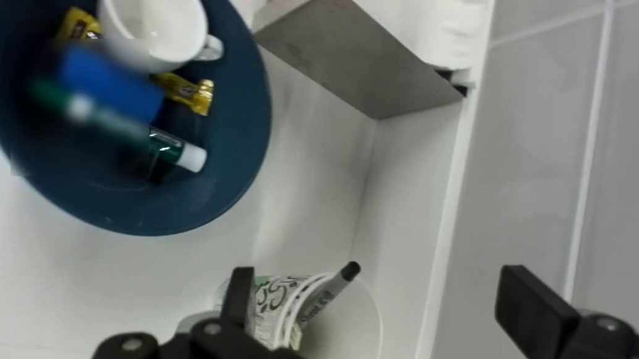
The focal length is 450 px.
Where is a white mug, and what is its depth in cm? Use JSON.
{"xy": [156, 37], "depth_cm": 26.7}
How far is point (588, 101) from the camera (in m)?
0.345
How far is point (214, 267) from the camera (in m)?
0.366
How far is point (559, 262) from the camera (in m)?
0.334
